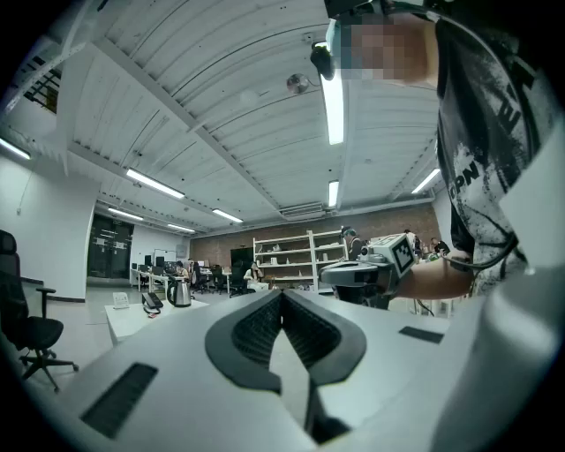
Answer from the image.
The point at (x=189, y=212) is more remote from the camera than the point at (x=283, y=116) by 2.55 meters.
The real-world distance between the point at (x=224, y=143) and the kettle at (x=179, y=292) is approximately 2.06 meters.
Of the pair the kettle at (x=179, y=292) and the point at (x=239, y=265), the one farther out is the point at (x=239, y=265).
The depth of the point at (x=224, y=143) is 1.80 meters.
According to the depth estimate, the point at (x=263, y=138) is 1.81 meters from the camera.
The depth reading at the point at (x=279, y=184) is 3.06 meters.
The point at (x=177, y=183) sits 2.52 meters from the camera.
